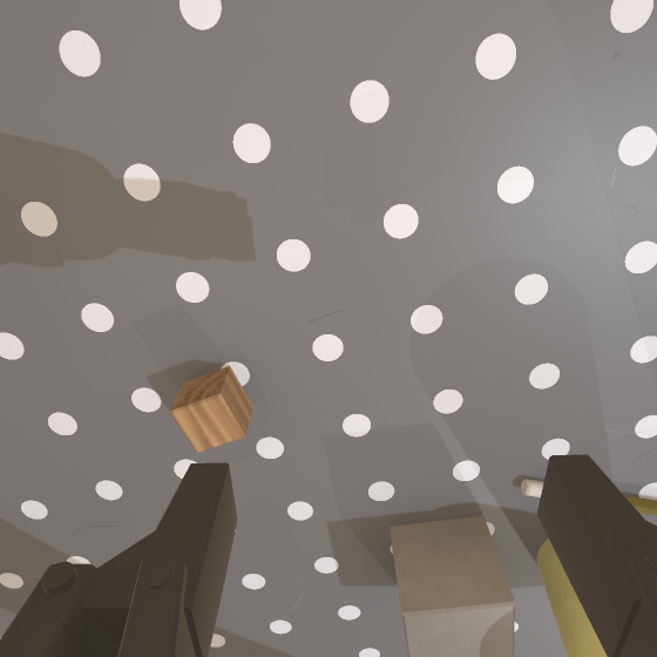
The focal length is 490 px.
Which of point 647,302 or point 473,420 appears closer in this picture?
point 647,302

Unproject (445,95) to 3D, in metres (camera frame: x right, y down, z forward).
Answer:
(0.042, -0.083, 0.174)

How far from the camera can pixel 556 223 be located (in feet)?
0.64

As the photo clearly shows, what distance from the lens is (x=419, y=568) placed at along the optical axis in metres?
0.24

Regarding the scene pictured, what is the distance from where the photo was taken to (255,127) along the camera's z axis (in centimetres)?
17.8

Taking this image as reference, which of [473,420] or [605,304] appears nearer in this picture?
[605,304]

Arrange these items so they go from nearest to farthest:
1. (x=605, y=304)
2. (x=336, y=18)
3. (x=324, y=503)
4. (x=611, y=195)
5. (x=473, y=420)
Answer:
(x=336, y=18) < (x=611, y=195) < (x=605, y=304) < (x=473, y=420) < (x=324, y=503)

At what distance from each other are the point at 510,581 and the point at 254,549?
0.501ft

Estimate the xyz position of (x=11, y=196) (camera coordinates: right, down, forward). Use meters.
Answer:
(-0.123, -0.051, 0.189)

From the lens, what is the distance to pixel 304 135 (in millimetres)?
179

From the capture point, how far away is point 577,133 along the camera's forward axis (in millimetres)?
179

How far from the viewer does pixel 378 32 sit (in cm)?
16.5

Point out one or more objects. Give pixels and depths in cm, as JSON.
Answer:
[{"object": "cube", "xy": [212, 410], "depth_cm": 20.4}]

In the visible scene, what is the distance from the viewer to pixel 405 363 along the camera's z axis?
0.730 ft

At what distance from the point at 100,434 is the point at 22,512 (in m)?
0.07

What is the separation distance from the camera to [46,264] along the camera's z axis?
20.1 centimetres

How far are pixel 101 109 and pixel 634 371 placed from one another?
248mm

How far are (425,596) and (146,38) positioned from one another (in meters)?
0.26
